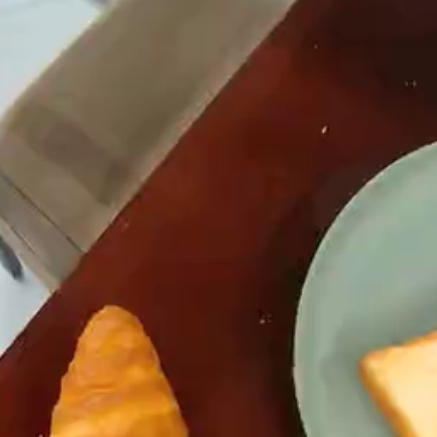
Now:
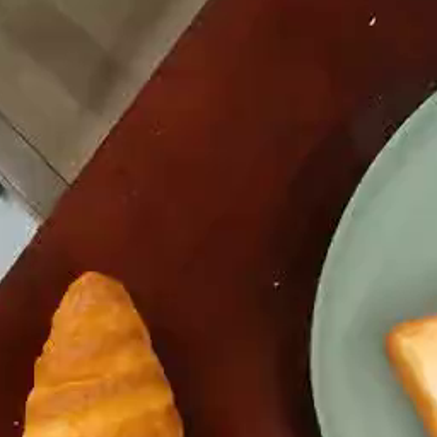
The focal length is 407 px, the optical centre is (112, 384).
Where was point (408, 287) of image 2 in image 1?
[372, 324]
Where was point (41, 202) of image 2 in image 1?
[62, 265]
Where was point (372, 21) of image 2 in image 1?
[324, 129]
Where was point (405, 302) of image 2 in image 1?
[371, 336]
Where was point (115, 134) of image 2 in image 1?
[129, 207]
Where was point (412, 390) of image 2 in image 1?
[384, 407]
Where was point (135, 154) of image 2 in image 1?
[145, 222]
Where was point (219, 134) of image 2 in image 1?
[210, 208]
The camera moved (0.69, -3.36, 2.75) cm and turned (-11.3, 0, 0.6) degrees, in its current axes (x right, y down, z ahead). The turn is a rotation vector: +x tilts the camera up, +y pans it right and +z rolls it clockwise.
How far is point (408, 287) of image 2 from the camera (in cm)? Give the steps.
In image 1: (372, 324)
Lens distortion: small
With the camera's turn undone = (372, 324) rotated by (11.3, 0, -0.6) degrees = (384, 235)
Shift in y = 235 - 287 = -52 px
Pixels from centre = 235 - 384 = -149 px
Depth = (focal length · move down - pixels from centre · move ahead) / shift = (407 · (-3.36) - (-149) · 2.75) / (-52) = (-1367.52 - (-409.75)) / (-52) = -957.77 / (-52) = 18.4 cm
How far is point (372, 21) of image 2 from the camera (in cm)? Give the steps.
In image 1: (324, 129)
Lens distortion: too large to triangulate
Depth ≈ 17.6 cm
